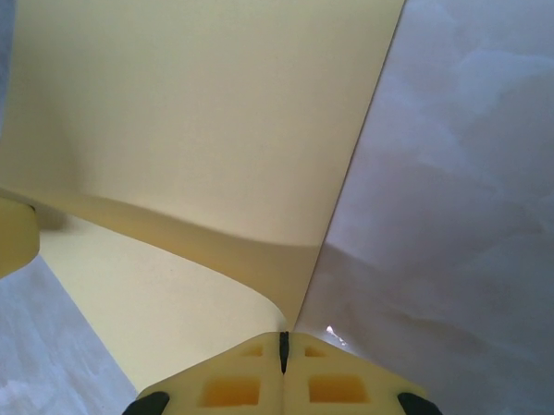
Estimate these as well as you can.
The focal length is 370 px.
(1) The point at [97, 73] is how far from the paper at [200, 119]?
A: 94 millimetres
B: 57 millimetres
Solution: B
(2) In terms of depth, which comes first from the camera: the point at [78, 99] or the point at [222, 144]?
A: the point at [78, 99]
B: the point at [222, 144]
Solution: B
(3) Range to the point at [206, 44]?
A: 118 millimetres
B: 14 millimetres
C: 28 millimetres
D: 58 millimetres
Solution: A
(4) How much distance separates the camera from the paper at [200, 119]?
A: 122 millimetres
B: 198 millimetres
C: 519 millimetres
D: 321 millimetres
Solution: A
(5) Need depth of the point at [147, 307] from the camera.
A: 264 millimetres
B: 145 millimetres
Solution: B
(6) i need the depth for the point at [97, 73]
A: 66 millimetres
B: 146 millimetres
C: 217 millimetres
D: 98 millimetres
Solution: B
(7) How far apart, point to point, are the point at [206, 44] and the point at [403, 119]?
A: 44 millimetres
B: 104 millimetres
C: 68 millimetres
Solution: C
